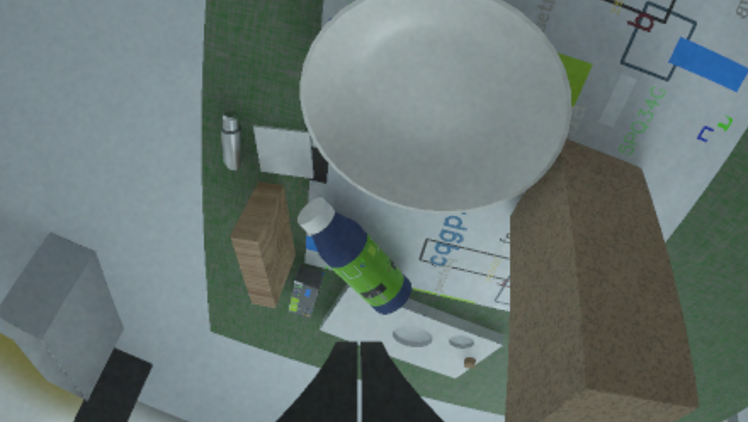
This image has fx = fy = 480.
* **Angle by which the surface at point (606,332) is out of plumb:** 0°
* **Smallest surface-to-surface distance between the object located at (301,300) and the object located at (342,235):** 0.04 meters
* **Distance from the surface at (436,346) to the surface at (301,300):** 0.16 meters
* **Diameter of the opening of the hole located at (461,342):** 0.03 meters
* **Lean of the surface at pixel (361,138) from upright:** 56°
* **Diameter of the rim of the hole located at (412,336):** 0.05 meters
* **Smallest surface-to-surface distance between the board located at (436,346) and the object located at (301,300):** 0.02 meters
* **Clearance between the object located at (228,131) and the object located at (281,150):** 0.01 meters
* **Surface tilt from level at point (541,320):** 90°
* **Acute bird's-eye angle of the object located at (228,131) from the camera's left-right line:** 82°
